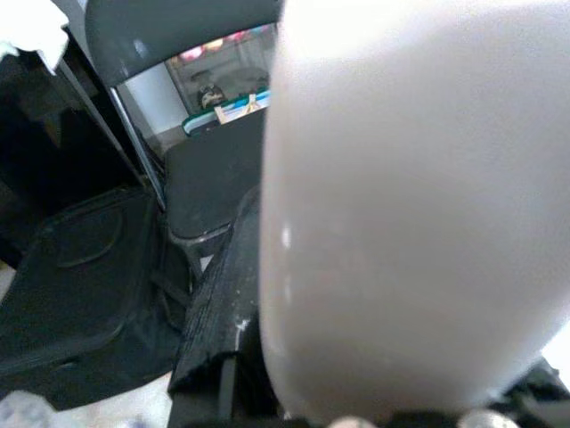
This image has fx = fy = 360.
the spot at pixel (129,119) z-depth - 72.6 centimetres
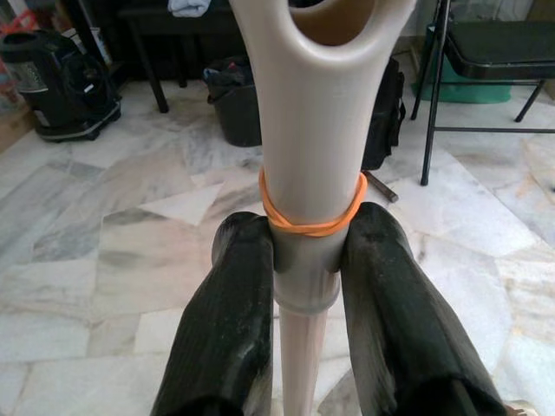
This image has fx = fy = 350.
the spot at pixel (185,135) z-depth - 150.5 centimetres
